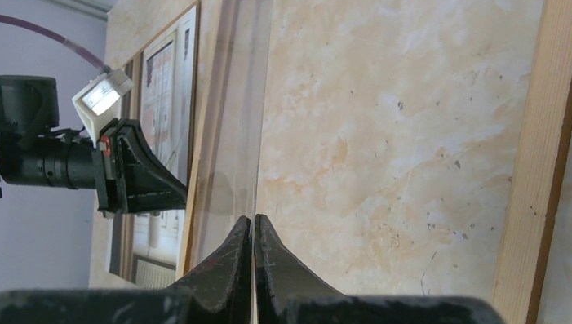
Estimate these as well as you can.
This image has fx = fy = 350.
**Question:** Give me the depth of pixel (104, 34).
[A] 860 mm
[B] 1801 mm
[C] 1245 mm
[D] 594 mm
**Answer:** A

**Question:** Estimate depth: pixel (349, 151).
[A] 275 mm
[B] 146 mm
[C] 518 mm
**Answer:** A

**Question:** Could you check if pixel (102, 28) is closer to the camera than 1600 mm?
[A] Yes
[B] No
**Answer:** A

